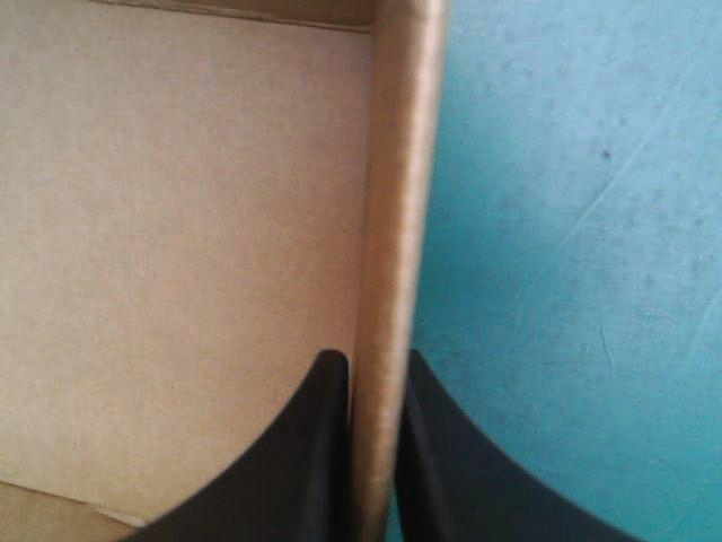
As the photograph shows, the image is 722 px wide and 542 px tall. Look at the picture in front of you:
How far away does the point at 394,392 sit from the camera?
94 millimetres

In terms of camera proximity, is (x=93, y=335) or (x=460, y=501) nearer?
(x=460, y=501)

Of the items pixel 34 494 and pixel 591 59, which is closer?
pixel 591 59

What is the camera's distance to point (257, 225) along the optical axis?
167mm

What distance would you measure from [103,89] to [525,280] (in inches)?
5.32

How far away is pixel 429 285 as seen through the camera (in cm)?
16.8

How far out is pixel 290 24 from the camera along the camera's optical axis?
15.3cm

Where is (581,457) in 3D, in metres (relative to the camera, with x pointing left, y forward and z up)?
(-0.068, 0.173, -0.065)

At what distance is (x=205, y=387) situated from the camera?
181mm

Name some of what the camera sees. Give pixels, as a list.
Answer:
- wall (395, 169)

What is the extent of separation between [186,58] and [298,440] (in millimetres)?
118

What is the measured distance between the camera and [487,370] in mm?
171

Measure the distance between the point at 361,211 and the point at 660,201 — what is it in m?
0.08

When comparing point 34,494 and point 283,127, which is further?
point 34,494

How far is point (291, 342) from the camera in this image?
0.568ft

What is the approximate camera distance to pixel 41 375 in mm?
190

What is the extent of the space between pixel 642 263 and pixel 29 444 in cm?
20.8

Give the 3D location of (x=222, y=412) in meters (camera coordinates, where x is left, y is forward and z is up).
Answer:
(0.044, 0.182, -0.055)
